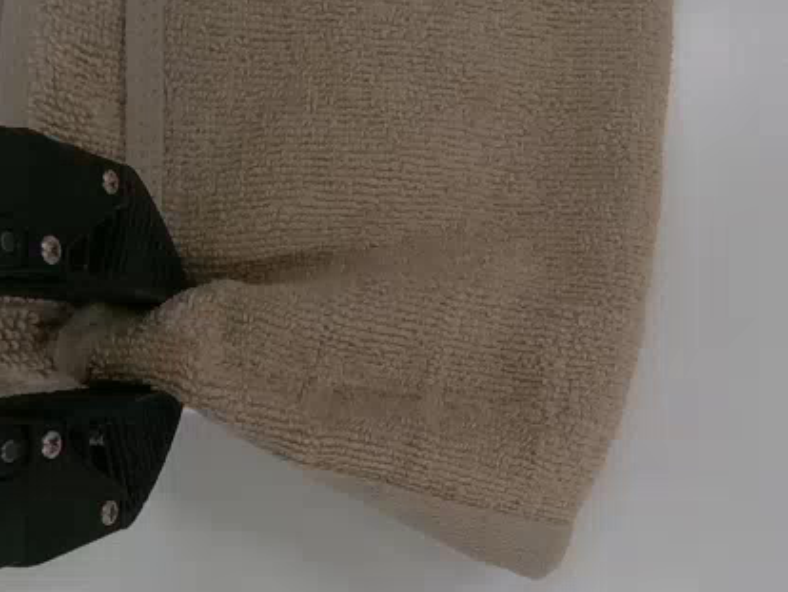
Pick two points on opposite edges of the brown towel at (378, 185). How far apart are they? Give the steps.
Physical span ≈ 18.5 cm
Edges: (1, 104), (651, 244)
Apparent span = √((651 - 1)² + (244 - 104)²) = 665 px
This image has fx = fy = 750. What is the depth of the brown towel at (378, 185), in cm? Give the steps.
Depth = focal length × physical span / apparent span = 750 × 18.5 / 665 = 20.9 cm
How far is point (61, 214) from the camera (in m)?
0.139
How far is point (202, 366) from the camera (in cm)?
17.0
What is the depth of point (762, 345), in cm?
26.1
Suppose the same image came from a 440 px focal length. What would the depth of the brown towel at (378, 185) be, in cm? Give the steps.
Depth = focal length × physical span / apparent span = 440 × 18.5 / 665 = 12.2 cm
